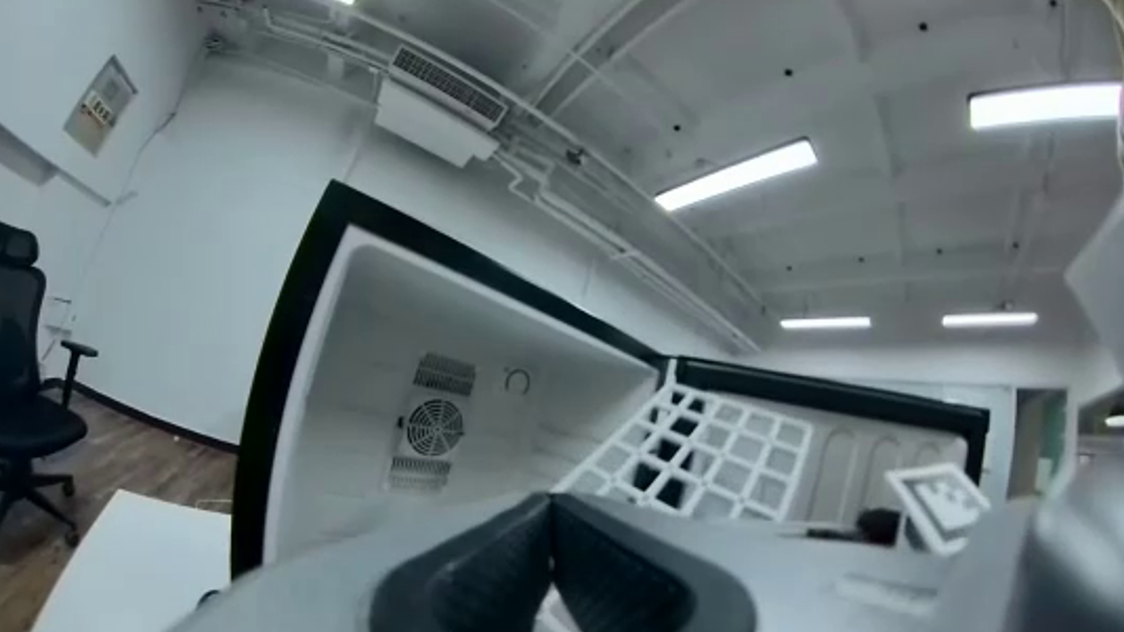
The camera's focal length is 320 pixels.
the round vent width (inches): 3.2
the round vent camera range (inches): 16.7
